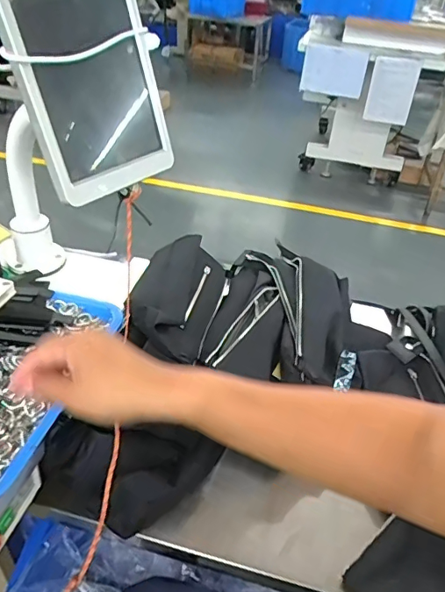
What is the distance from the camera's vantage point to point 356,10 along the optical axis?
2.284 meters

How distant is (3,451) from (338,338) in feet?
1.386

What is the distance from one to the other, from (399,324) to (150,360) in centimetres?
55.7

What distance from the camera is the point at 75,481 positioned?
0.514 metres

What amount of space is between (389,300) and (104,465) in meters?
2.185

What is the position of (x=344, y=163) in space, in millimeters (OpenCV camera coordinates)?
(679, -737, 2698)

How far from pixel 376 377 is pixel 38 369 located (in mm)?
469

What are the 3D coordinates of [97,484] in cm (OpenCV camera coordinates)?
(-12.9, 19.5, 51.5)

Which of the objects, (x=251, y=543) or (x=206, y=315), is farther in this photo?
(x=206, y=315)

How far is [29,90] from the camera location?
0.429 m

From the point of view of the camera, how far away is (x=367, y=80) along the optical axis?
2.309 metres

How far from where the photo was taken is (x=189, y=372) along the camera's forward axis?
16.12 inches

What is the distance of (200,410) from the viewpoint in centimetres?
39.1

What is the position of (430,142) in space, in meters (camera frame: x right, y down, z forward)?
(1.037, -0.765, 2.403)

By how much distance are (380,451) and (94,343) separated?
0.241 meters

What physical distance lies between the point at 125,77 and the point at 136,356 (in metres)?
0.290

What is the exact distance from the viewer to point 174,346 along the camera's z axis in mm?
588

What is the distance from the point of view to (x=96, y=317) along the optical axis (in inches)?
24.03

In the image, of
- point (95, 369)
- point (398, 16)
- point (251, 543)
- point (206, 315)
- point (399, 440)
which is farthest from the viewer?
point (398, 16)

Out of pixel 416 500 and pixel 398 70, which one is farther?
pixel 398 70

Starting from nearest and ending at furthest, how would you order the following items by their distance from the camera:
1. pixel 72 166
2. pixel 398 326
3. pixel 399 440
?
pixel 399 440 → pixel 72 166 → pixel 398 326

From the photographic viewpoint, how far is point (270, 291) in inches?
27.85

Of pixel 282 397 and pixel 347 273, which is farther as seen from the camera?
pixel 347 273
